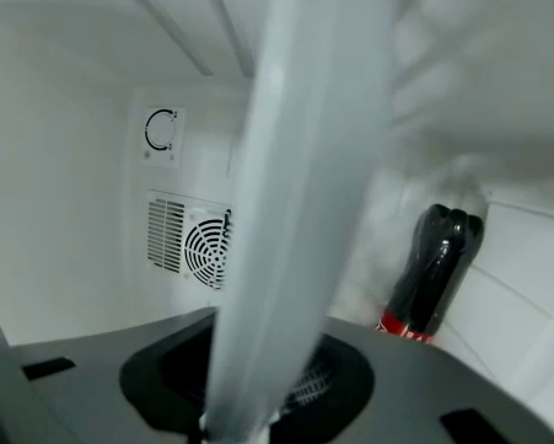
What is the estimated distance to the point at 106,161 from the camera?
0.446 ft

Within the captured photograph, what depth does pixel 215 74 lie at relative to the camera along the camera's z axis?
124 millimetres

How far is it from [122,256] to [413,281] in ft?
1.074

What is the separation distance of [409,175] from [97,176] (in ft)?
1.017

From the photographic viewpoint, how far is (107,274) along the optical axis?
162 millimetres

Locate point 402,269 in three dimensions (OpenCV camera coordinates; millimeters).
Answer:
(137, 51, 185)

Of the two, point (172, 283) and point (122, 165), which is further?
point (172, 283)

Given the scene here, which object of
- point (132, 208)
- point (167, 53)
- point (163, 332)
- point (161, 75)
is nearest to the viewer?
point (163, 332)

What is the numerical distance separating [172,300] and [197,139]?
0.644ft

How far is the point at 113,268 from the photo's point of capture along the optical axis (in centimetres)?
17.1

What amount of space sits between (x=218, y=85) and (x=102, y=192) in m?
0.158

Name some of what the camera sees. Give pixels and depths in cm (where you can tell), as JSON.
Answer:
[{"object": "fan vent", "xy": [200, 250], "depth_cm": 18.3}, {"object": "dark cola bottle", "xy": [436, 274]}]

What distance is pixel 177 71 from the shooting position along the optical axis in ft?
0.379

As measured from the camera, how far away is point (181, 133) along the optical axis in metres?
0.158

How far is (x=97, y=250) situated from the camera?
145 mm

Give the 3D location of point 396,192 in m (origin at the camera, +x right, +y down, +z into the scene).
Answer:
(0.119, -0.028, 0.172)

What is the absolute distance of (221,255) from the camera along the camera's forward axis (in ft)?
0.598

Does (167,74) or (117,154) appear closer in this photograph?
(167,74)
